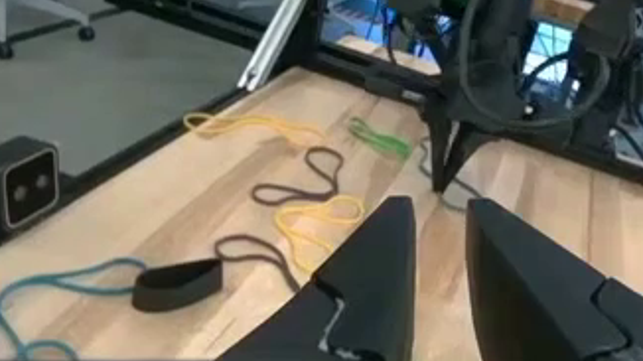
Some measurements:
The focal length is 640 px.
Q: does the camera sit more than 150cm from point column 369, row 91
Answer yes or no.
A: no
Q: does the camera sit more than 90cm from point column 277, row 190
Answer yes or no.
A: no
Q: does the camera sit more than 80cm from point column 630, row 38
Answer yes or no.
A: no
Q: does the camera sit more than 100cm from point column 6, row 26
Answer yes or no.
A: yes
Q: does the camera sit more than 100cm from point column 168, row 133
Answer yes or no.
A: no
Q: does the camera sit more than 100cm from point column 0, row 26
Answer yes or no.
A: yes
